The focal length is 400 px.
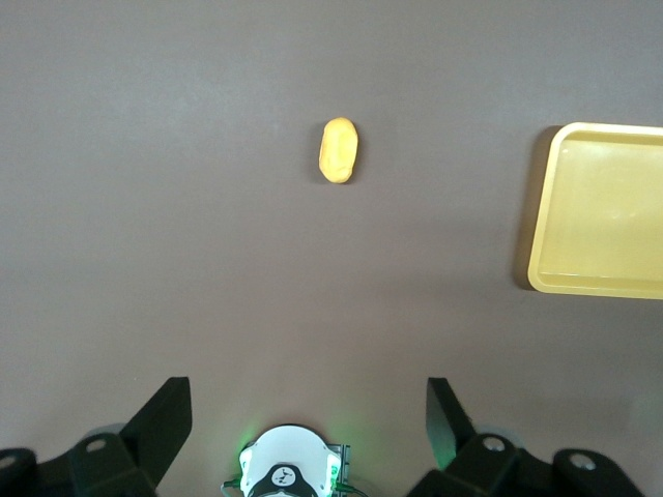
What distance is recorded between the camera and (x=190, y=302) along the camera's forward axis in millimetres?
686

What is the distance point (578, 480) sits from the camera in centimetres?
9.0

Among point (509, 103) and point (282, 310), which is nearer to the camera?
point (509, 103)

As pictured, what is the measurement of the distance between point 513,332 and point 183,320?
56.6 centimetres

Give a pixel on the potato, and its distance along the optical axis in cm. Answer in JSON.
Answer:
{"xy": [339, 151], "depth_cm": 56.1}

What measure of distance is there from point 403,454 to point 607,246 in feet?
1.652

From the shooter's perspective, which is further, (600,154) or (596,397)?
(596,397)

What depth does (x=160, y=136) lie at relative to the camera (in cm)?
62.3

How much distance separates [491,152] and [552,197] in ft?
0.393

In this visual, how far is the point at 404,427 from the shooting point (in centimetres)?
72.8

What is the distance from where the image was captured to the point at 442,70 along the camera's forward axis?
23.17 inches

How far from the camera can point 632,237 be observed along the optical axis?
633 millimetres

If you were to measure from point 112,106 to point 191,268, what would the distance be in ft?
0.916

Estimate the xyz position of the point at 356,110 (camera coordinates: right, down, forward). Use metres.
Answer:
(0.034, -0.216, 0.606)

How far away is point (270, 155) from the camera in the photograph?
625mm

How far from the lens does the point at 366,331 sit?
2.257 feet

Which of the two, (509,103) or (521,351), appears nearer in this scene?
(509,103)

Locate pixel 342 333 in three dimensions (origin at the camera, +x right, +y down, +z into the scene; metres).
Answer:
(0.013, 0.139, 0.690)
